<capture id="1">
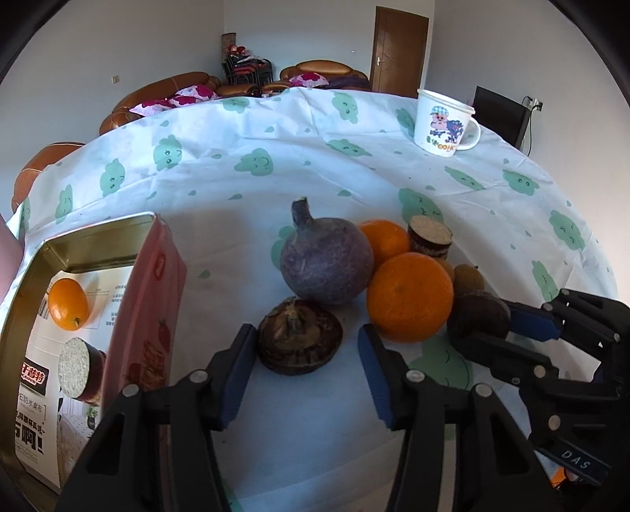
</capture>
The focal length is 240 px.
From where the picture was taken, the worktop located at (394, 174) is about 0.24 metres away.
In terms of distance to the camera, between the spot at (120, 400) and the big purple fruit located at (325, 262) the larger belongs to the big purple fruit located at (325, 262).
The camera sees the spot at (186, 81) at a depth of 2.07 metres.
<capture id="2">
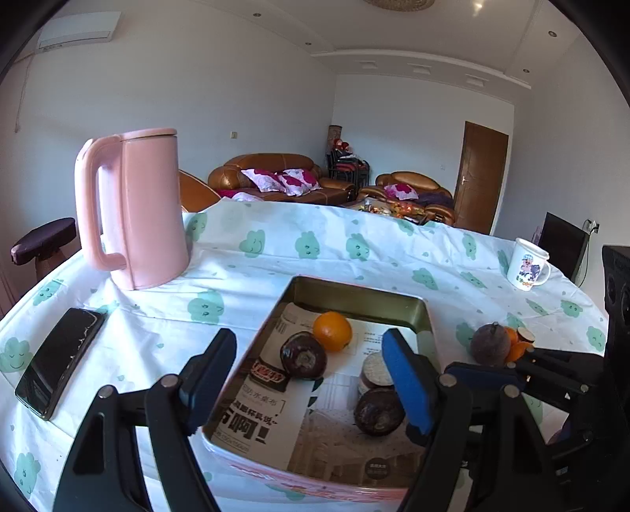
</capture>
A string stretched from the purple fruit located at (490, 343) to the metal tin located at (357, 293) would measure 0.16 metres.
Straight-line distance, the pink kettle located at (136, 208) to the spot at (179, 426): 0.29 metres.
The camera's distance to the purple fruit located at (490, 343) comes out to 0.19 metres.
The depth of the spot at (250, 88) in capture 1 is 2.57 metres.
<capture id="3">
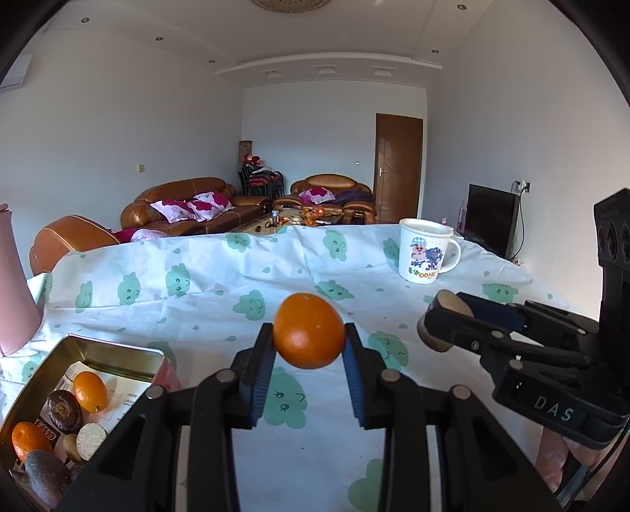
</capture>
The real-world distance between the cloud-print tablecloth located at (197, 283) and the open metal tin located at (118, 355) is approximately 0.19 metres.
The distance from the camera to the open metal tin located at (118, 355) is 0.16 metres.
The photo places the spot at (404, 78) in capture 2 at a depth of 3.16 metres.
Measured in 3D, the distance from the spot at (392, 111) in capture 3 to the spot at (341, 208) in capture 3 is 2.30 metres.
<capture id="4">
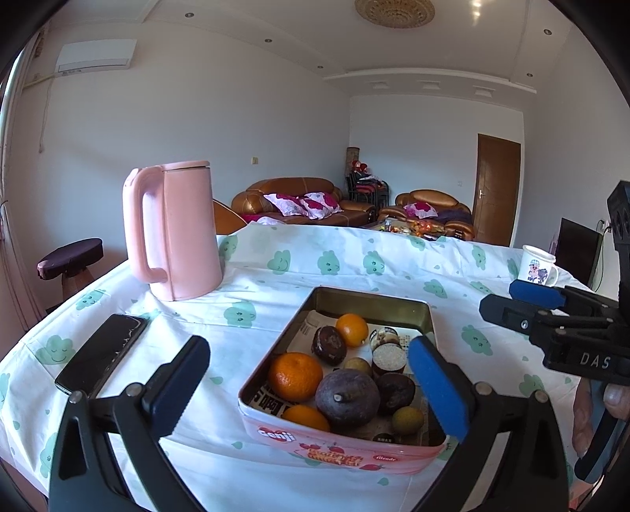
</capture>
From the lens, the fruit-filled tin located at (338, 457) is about 0.13 metres away.
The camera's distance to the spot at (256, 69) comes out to 2.27 metres.
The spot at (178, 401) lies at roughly 0.07 metres from the camera.
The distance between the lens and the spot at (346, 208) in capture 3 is 3.31 metres.
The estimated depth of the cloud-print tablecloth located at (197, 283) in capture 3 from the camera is 0.35 metres.
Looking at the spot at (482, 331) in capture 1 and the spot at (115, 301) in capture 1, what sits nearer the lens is the spot at (482, 331) in capture 1.
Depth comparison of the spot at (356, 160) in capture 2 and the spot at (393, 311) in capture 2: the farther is the spot at (356, 160) in capture 2.
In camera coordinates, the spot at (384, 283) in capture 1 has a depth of 0.11 metres.
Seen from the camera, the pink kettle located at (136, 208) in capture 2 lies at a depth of 0.24 metres.
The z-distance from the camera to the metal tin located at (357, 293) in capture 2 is 0.26 metres.
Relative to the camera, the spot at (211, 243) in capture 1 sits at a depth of 0.17 metres.
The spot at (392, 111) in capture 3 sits 3.46 metres from the camera.
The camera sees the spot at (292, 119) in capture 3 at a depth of 3.87 metres.
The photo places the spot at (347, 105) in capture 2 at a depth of 3.91 metres.
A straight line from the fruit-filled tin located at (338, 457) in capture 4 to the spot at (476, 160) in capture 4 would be 4.70 metres long.
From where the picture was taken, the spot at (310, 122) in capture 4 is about 3.36 metres away.
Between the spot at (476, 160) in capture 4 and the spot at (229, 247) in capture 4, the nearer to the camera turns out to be the spot at (229, 247) in capture 4.
